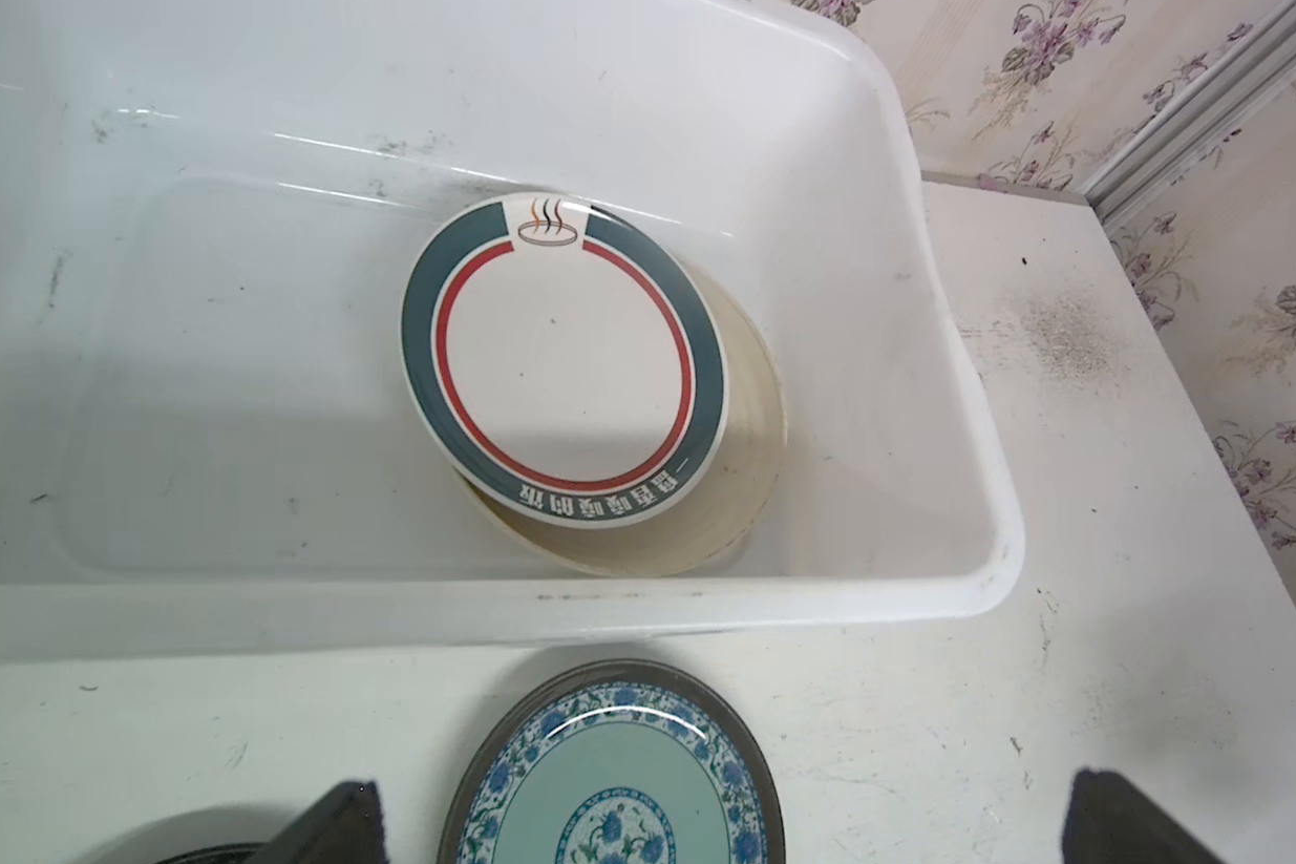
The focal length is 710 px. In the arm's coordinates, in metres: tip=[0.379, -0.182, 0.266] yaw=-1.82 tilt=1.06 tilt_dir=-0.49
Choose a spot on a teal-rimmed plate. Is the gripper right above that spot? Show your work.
Teal-rimmed plate: pixel (569, 361)
Where the gripper would land: (496, 853)
Gap right in the picture ≈ 0.001 m
Gap up in the picture ≈ 0.217 m
Picture right, in the arm's axes = (cos(yaw), sin(yaw)) = (cos(-1.82), sin(-1.82)) = (-0.247, -0.969)
Picture up, in the arm's axes = (-sin(yaw), cos(yaw)) = (0.969, -0.247)
Move = gap right × picture right + gap up × picture up = 0.001 × (-0.247, -0.969) + 0.217 × (0.969, -0.247) = (0.210, -0.055) m
Target = tip + move = (0.379, -0.182) + (0.210, -0.055) = (0.589, -0.237) m
Distance to move = √(0.210² + (-0.055)²) = 0.217 m
Lined up (within 0.02 m)? 0.217 ≥ 0.02, so no
